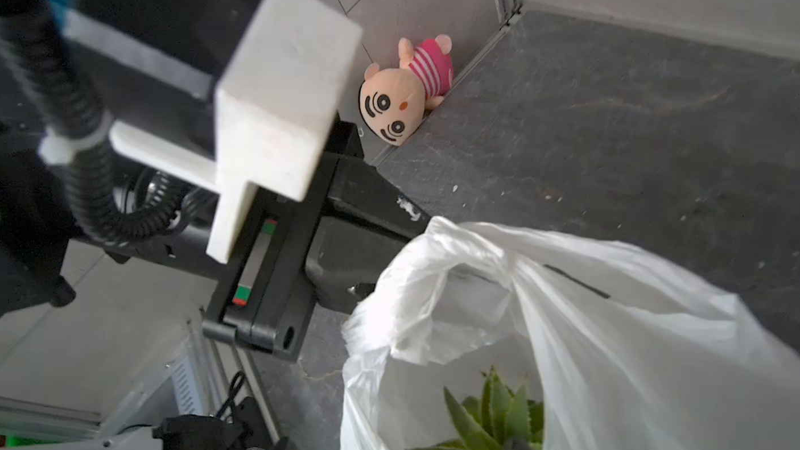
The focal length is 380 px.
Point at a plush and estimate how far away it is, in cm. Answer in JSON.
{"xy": [401, 94], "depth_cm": 60.0}
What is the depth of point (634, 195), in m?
0.427
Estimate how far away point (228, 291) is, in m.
0.129
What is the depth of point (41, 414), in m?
0.581
